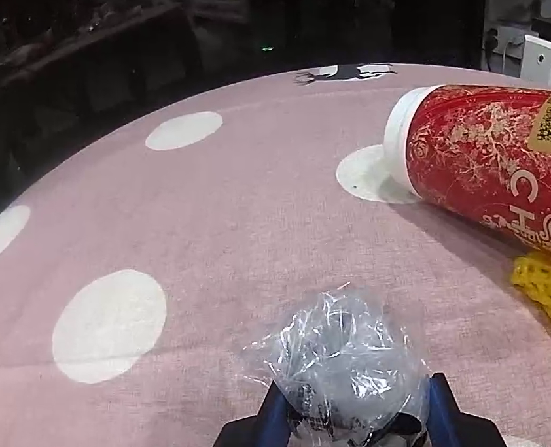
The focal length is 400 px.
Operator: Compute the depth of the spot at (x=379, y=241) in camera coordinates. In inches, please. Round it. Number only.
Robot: 8
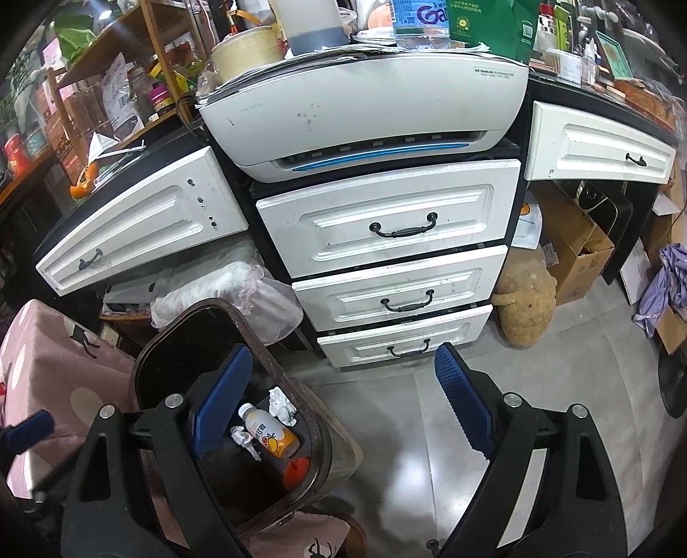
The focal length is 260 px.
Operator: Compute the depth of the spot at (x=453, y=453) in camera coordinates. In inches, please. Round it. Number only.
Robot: 22
